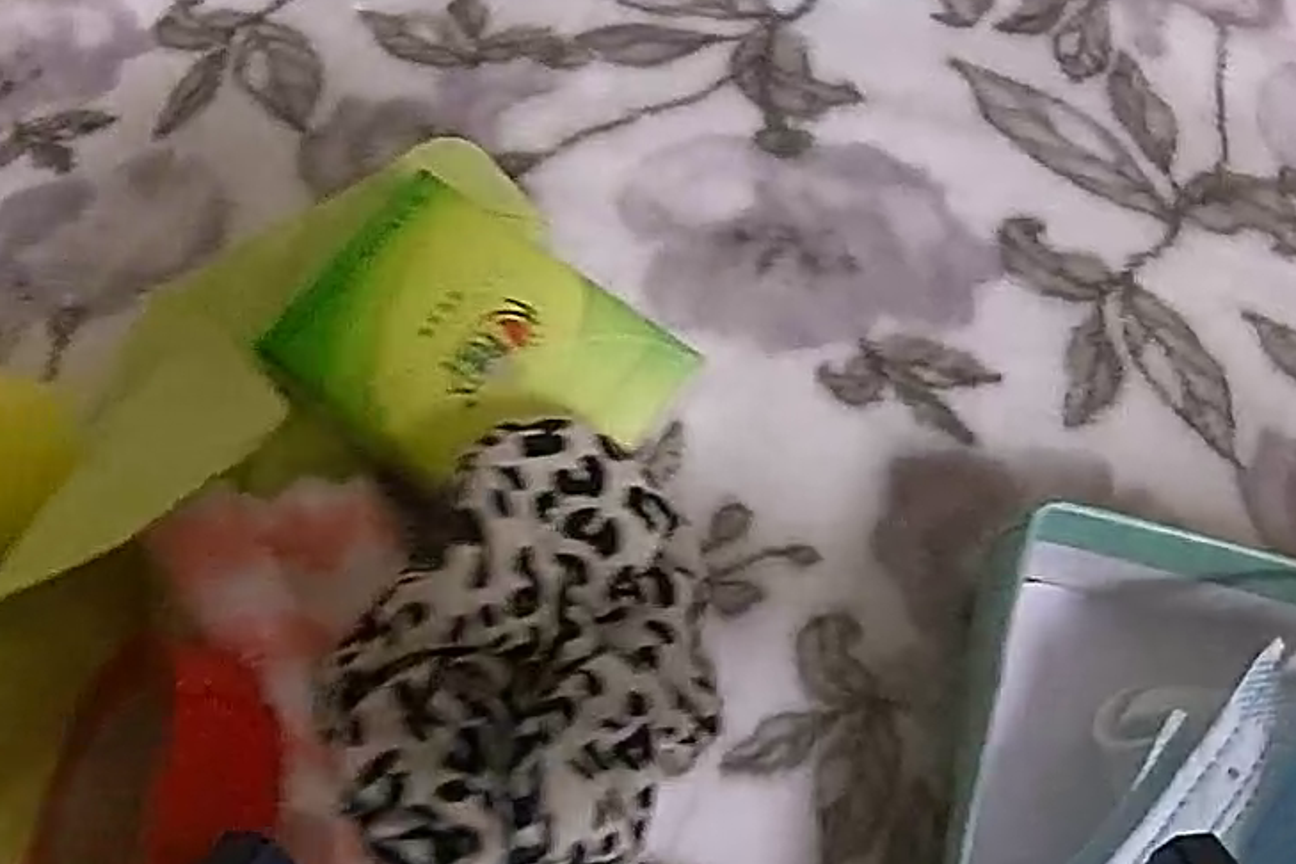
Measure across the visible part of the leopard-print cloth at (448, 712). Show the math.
Real size: about 4.9 cm
Edge pixels: (343, 643), (644, 840)
Size in pixels = sqrt((644 - 343)^2 + (840 - 643)^2) = 360 px
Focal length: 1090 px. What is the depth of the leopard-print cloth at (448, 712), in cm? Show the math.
Distance from the camera = focal length * real size / size in pixels = 1090 * 4.9 / 360 = 14.8 cm
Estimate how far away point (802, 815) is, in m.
0.182
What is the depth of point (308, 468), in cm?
18.1
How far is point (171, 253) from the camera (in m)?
0.210
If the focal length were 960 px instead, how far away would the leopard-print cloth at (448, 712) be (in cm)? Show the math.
Distance from the camera = focal length * real size / size in pixels = 960 * 4.9 / 360 = 13.1 cm
